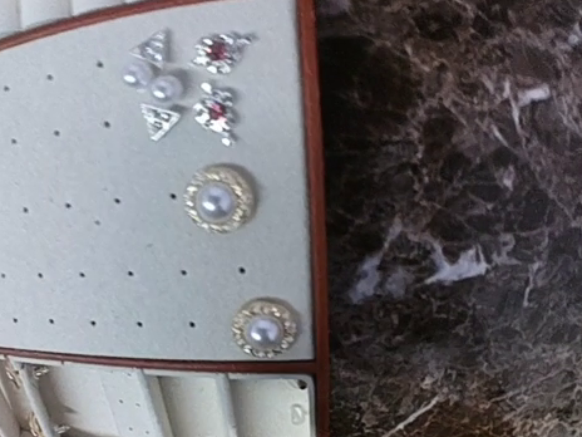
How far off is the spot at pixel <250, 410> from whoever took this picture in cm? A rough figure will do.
Looks like 12 centimeters.
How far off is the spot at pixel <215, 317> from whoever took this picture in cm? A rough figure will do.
Looks like 10 centimeters.
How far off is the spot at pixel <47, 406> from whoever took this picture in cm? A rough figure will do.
Looks like 14 centimeters.
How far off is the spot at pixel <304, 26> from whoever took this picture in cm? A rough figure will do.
Looks like 9 centimeters.
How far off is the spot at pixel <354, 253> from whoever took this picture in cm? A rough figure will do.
Looks like 12 centimeters.
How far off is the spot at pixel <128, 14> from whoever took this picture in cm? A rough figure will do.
Looks like 9 centimeters.
